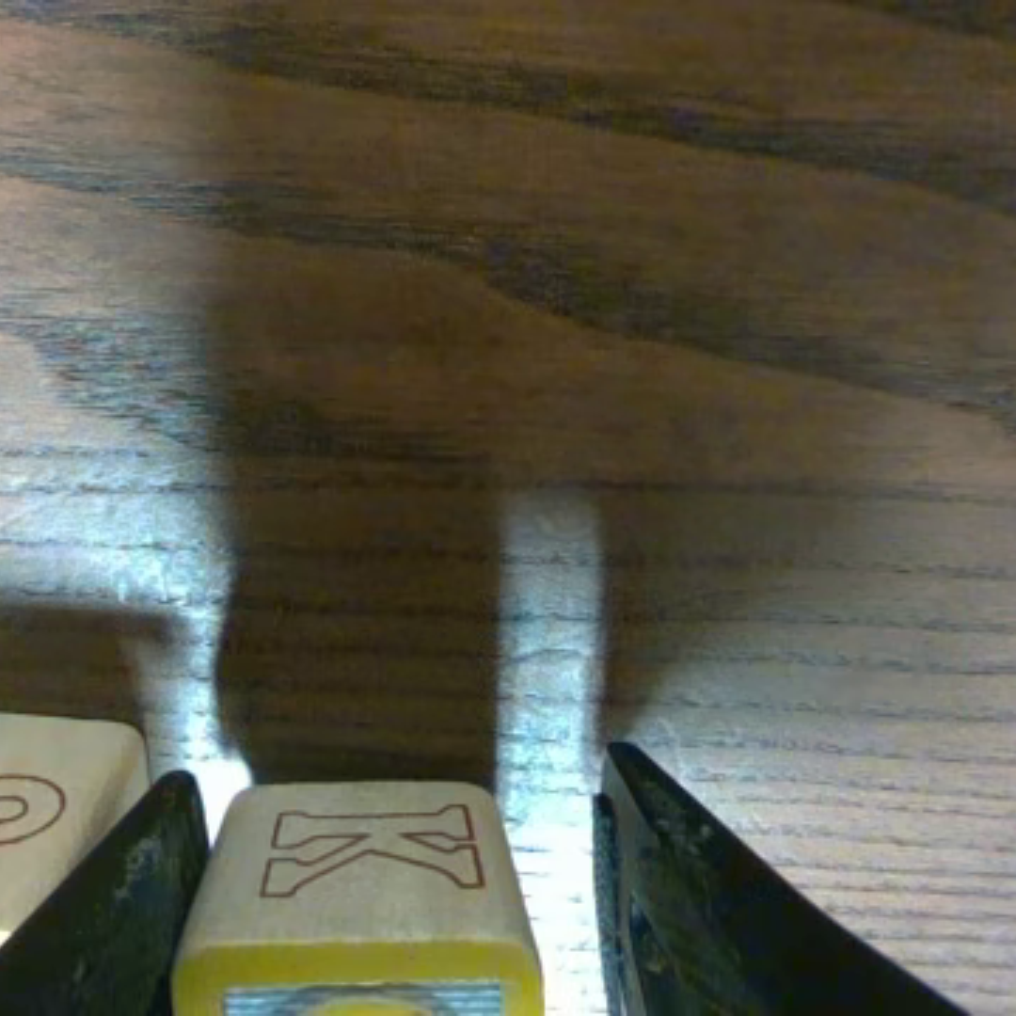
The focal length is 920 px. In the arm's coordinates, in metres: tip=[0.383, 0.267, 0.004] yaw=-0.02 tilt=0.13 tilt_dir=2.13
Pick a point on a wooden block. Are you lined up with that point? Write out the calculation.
Wooden block: at (359, 912)
Going straight down, the gripper lands at: (375, 840)
Offset right in the picture ≈ 0.000 m
Offset up in the picture ≈ 0.004 m
Picture right, in the arm's axes = (cos(yaw), sin(yaw)) = (cos(-0.02), sin(-0.02)) = (1.000, -0.020)
Picture up, in the arm's axes = (-sin(yaw), cos(yaw)) = (0.020, 1.000)
Move = offset right * picture right + offset up * picture up = 0.000 * (1.000, -0.020) + 0.004 * (0.020, 1.000) = (0.000, 0.004) m
New position = tip + move = (0.383, 0.267) + (0.000, 0.004) = (0.383, 0.271) m
Distance to move = sqrt(0.000^2 + 0.004^2) = 0.004 m
Lined up (within 0.02 m)? 0.004 < 0.02, so yes
